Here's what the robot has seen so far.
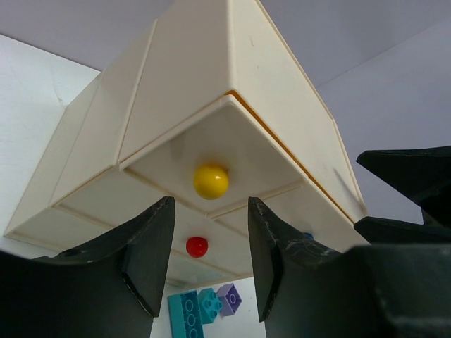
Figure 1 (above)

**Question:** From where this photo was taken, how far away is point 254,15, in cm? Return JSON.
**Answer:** {"result_cm": 20.6}

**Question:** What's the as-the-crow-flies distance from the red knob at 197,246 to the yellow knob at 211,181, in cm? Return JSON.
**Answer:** {"result_cm": 10.6}

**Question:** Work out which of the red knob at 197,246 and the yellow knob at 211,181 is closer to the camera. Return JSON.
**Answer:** {"result": "yellow knob"}

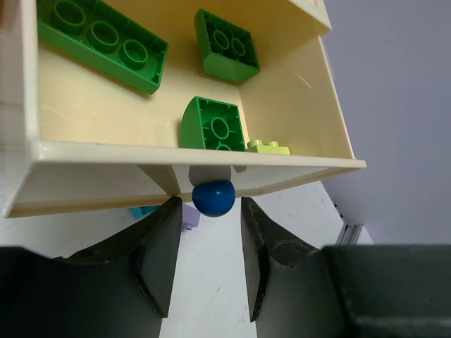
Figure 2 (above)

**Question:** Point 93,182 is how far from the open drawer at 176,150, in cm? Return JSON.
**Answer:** {"result_cm": 2.8}

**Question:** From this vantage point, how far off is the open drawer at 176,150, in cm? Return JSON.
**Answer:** {"result_cm": 7.6}

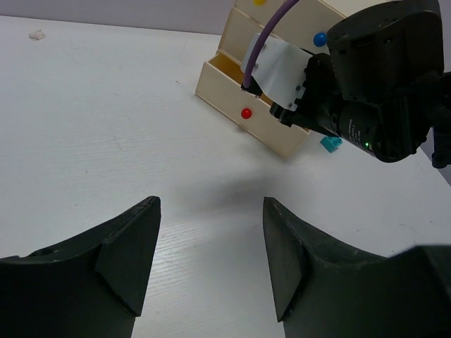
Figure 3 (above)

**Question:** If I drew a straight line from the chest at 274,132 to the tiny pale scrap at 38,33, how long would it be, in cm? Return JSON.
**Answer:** {"result_cm": 47.7}

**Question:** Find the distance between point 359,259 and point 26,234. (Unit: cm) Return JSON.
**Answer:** {"result_cm": 38.6}

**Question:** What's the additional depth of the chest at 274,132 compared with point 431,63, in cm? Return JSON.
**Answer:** {"result_cm": 31.1}

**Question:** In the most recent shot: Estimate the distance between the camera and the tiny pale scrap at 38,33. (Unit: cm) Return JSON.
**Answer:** {"result_cm": 51.1}

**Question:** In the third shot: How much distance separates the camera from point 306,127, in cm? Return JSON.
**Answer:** {"result_cm": 32.6}

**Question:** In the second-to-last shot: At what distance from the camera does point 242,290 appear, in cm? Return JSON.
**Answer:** {"result_cm": 37.6}

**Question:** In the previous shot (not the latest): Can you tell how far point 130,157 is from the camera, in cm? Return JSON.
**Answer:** {"result_cm": 6.7}

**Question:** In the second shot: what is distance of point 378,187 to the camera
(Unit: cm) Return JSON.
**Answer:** {"result_cm": 59.5}

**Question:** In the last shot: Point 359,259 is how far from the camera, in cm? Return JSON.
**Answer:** {"result_cm": 6.4}

